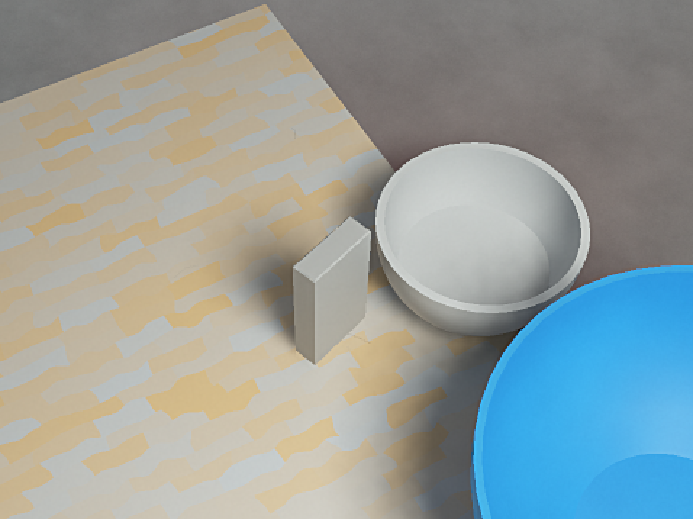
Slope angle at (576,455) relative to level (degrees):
31
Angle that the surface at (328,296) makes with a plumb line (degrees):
0
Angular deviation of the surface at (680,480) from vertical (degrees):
90
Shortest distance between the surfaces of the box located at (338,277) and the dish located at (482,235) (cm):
1.2
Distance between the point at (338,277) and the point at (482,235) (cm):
11.8
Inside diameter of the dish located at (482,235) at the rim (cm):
10.0
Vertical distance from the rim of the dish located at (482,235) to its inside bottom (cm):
3.6
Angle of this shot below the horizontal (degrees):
54
